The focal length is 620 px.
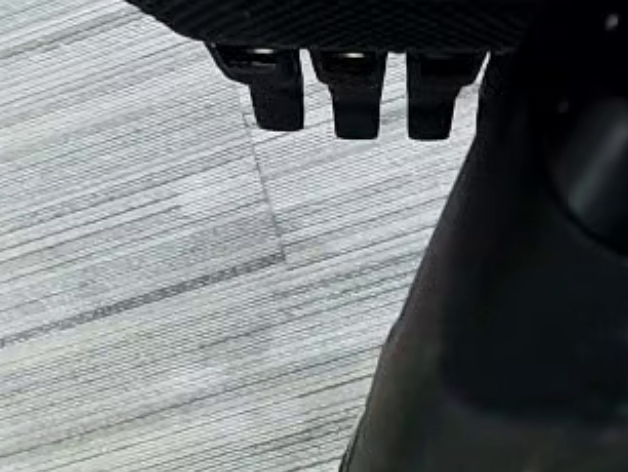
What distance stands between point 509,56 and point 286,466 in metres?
0.61

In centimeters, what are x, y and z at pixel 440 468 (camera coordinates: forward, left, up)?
(7.4, -1.5, -2.8)

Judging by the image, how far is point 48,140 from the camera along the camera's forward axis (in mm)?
696

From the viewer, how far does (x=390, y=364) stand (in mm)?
77

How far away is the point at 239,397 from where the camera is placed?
2.077 feet

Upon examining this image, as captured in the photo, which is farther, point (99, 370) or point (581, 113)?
point (99, 370)

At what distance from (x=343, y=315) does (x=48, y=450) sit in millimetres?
329

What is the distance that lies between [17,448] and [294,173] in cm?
39.4

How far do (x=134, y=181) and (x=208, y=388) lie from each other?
8.83 inches

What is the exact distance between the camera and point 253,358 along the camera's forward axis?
2.073 feet

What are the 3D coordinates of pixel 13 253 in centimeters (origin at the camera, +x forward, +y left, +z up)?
(69.6, 30.6, -1.8)

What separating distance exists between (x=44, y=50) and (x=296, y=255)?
352mm

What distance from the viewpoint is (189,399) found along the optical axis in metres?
0.64

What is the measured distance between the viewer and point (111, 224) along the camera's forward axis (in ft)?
2.21

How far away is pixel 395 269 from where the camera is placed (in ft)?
1.98

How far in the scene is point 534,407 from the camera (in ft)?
0.19

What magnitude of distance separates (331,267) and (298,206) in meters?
0.07

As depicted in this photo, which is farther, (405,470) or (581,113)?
(405,470)

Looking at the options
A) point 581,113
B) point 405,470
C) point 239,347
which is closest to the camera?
point 581,113

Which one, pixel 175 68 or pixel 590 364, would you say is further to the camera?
pixel 175 68

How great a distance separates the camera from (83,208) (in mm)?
682

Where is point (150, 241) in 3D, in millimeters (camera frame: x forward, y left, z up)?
(663, 163, -5)

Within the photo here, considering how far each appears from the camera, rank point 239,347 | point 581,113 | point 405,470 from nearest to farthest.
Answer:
point 581,113 → point 405,470 → point 239,347
